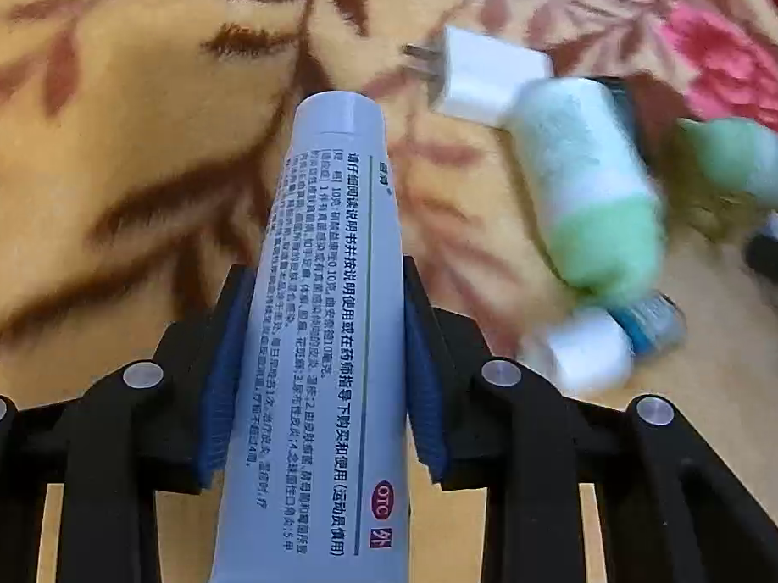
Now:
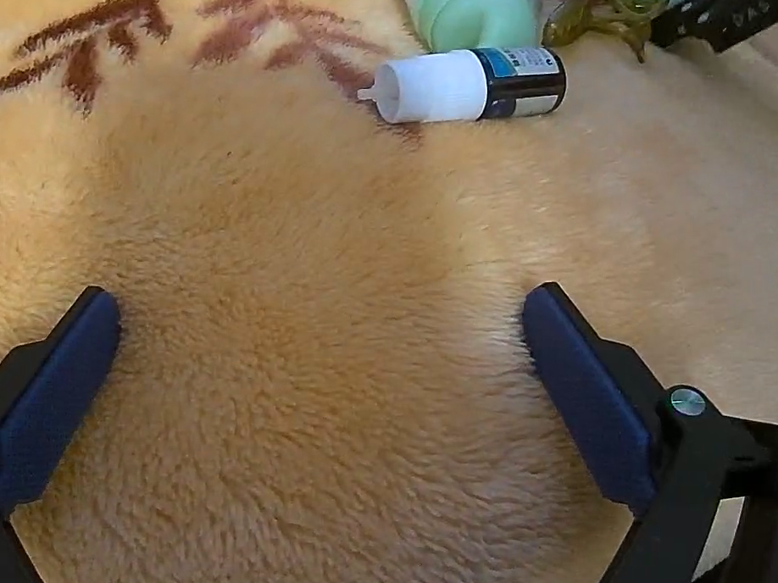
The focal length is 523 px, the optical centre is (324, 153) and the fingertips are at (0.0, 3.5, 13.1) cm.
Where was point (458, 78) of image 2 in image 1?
[607, 353]
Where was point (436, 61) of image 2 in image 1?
[586, 331]
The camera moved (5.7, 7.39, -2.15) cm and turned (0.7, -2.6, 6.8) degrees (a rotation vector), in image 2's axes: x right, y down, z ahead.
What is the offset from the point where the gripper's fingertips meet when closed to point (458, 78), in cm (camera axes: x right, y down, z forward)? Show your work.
In image 1: (607, 353)
Lens distortion: too large to triangulate
Estimated depth: about 15.0 cm
Right of the camera: about 4.0 cm
Down from the camera: about -2.2 cm
From the fingertips = (right, down, depth) - fingertips = (4.0, -2.2, 15.0) - (0.0, 3.5, 13.1) = (4.0, -5.7, 1.9) cm
Would the fingertips close on that exact spot? no
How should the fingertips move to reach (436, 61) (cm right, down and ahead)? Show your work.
In image 1: (586, 331)
Lens distortion: too large to triangulate
Estimated depth: about 15.2 cm
Right of the camera = (x - centre x) * depth / focal length = (436 - 324) * 15.2 / 523 = 3.3 cm
Down from the camera = (y - centre y) * depth / focal length = (61 - 153) * 15.2 / 523 = -2.7 cm
From the fingertips = (right, down, depth) - fingertips = (3.3, -2.7, 15.2) - (0.0, 3.5, 13.1) = (3.3, -6.2, 2.1) cm
Would the fingertips close on that exact spot? no
